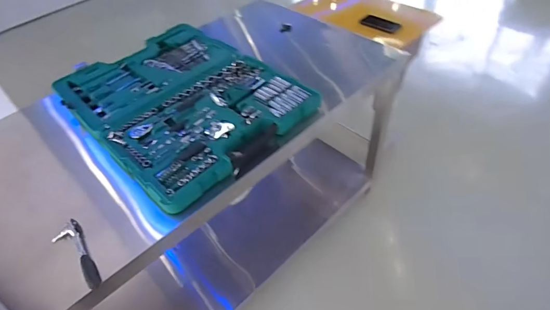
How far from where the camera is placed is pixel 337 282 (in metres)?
1.553

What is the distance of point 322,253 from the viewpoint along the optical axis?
1.582m

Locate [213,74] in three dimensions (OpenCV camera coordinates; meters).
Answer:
(-0.196, -0.258, 1.104)

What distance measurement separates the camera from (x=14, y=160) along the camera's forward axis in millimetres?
1006

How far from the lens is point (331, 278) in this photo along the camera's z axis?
1.560 meters

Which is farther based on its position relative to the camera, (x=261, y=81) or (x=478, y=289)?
(x=478, y=289)

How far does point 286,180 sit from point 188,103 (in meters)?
1.099

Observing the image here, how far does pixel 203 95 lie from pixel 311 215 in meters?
1.166

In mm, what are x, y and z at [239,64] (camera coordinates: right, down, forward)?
(-116, -299, 1136)

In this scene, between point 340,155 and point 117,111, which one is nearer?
point 117,111

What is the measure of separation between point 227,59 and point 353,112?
0.876 m

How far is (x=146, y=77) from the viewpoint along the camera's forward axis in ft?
3.639

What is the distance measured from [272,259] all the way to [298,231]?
34.2 cm

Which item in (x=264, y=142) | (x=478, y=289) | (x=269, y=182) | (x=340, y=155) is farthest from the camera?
(x=269, y=182)

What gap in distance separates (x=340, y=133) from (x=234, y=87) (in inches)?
35.82

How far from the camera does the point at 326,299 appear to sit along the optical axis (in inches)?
60.53

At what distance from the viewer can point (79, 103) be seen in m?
1.036

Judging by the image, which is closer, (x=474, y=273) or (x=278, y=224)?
(x=474, y=273)

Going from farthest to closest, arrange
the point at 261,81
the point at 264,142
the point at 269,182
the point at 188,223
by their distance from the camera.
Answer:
the point at 269,182 → the point at 261,81 → the point at 264,142 → the point at 188,223

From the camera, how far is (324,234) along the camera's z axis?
1595 mm

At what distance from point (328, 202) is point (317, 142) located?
1.136 feet

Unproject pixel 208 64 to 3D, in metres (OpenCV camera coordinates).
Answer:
(-0.222, -0.304, 1.153)

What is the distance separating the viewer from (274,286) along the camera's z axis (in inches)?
60.84
